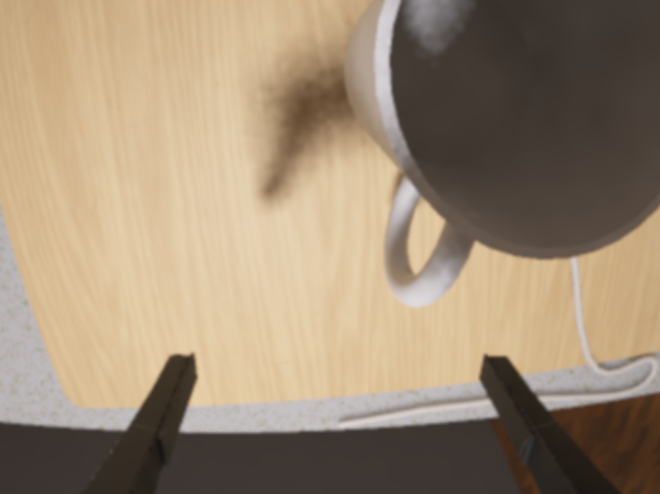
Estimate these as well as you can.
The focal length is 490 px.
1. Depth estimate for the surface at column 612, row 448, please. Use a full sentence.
Seen from the camera, the surface at column 612, row 448 lies at a depth of 134.2 cm.
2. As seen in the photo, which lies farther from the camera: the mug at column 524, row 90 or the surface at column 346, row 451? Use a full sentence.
In terms of distance to the camera, between the mug at column 524, row 90 and the surface at column 346, row 451 the larger belongs to the surface at column 346, row 451.
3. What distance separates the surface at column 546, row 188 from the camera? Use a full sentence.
The surface at column 546, row 188 has a depth from the camera of 15.2 cm.
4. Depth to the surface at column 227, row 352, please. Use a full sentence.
From the lens, the surface at column 227, row 352 is about 24.9 cm away.
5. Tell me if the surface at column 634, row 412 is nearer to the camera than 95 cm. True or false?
False.
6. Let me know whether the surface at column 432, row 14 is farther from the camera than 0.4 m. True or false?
False.
